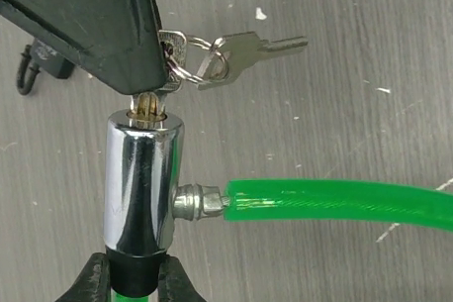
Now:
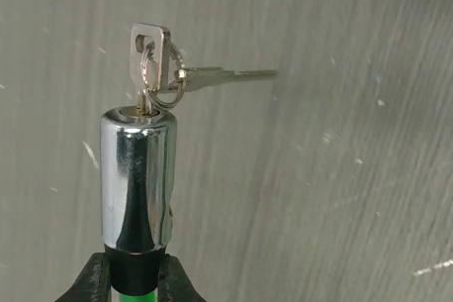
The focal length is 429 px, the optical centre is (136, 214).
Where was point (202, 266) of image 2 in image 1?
[214, 295]
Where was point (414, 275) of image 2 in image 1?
[378, 242]
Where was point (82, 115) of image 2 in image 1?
[96, 202]
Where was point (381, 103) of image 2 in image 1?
[297, 117]
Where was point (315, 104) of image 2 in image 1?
[253, 134]
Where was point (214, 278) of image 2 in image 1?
out of view
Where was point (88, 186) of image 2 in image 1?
hidden
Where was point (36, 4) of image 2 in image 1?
[50, 134]
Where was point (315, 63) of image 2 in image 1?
[243, 106]
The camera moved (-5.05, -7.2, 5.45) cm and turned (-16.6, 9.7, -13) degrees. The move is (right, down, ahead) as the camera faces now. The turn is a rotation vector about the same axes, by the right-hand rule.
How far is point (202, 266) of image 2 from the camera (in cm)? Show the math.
In image 1: (214, 295)
Lens distortion: small
Without the rotation = (214, 295) rotated by (16.6, -9.7, 13) degrees = (134, 177)
Disparity in y = 177 - 266 = -89 px
Pixels from centre = 177 - 214 = -37 px
Depth = (focal length × move down - pixels from centre × move ahead) / disparity = (429 × (-7.2) - (-37) × 5.45) / (-89) = (-3088.8 - (-201.65)) / (-89) = -2887.15 / (-89) = 32.4 cm
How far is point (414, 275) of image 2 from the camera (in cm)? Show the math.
In image 1: (378, 242)
Lens distortion: small
Without the rotation = (378, 242) rotated by (16.6, -9.7, 13) degrees = (293, 162)
Disparity in x = 293 - 414 = -121 px
Pixels from centre = 293 - 136 = 157 px
Depth = (focal length × move right - pixels from centre × move ahead) / disparity = (429 × (-5.05) - 157 × 5.45) / (-121) = (-2166.45 - 855.65) / (-121) = -3022.1 / (-121) = 25.0 cm
